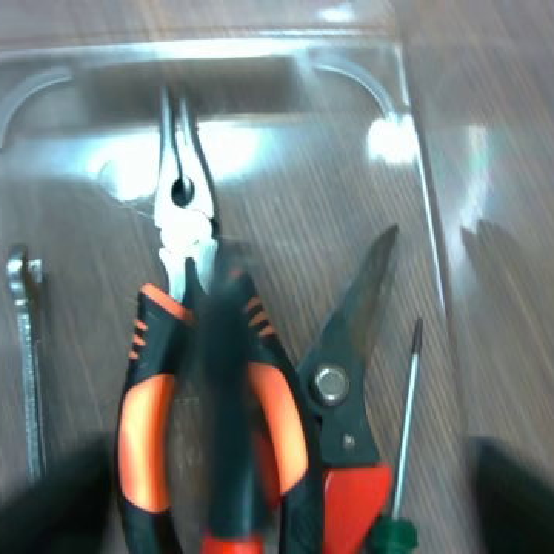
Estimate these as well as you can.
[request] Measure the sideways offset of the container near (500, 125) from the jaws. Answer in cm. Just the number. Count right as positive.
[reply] 8.1
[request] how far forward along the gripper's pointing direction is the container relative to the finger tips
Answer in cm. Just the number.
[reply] 13.0
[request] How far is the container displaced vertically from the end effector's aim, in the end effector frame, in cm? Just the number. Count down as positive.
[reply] -4.4
